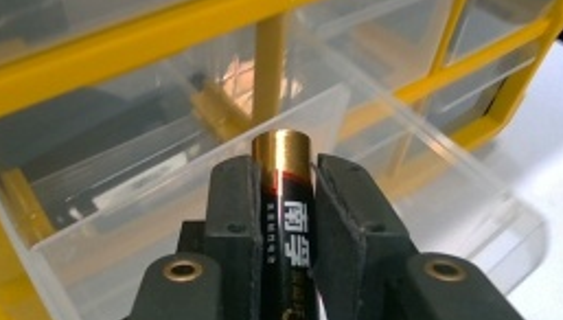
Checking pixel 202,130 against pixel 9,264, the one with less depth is pixel 9,264.
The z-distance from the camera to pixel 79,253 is 0.117 metres.
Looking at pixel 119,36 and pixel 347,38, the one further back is pixel 347,38.
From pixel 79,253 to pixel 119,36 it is 0.065 metres.
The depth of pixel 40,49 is 0.128 metres.
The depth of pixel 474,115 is 0.407 metres.
